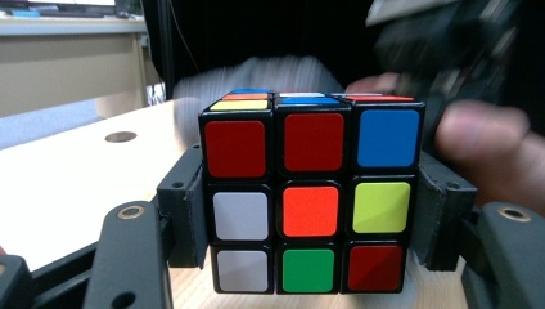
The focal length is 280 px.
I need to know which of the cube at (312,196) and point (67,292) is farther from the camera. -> Probably the cube at (312,196).
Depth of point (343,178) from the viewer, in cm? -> Somewhere near 8.4 centimetres.
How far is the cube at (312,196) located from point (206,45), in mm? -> Roughly 1548 millimetres.
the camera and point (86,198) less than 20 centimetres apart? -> nope
